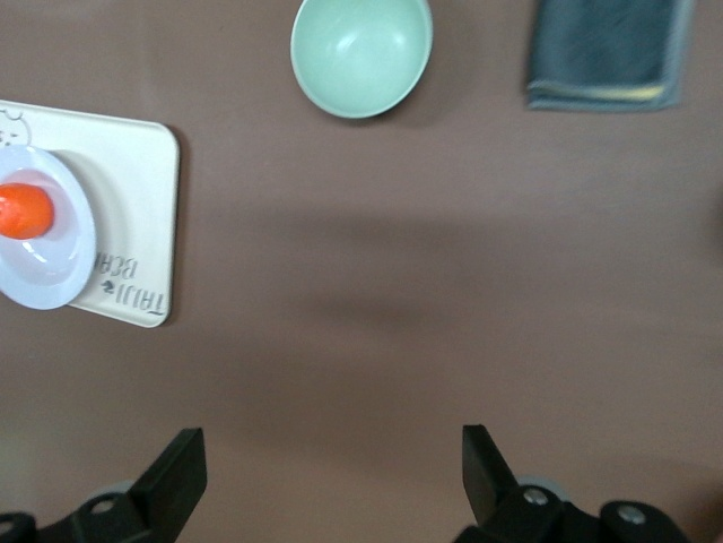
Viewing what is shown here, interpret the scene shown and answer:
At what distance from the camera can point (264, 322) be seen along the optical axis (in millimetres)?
543

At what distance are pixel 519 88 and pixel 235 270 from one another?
0.376 m

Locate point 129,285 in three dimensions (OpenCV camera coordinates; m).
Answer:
(-0.320, 0.017, 0.592)

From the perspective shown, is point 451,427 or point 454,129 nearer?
point 454,129

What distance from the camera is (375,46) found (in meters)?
0.440

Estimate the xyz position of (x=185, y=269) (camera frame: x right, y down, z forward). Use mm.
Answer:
(-231, -5, 564)

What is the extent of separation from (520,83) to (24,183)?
0.639 meters

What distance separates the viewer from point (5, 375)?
0.696 m

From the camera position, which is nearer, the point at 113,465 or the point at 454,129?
the point at 454,129

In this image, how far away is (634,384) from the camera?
0.433 meters

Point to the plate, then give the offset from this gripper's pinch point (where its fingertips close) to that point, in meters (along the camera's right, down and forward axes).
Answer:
[62, 255], offset (-0.419, -0.086, 0.454)

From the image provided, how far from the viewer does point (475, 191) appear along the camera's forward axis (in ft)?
1.465

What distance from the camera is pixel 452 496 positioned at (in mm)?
510

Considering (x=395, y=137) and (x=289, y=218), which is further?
(x=289, y=218)

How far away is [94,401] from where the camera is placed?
649mm

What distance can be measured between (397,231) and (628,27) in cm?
27.5

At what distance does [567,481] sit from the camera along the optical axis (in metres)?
0.468

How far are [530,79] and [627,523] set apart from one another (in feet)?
1.327
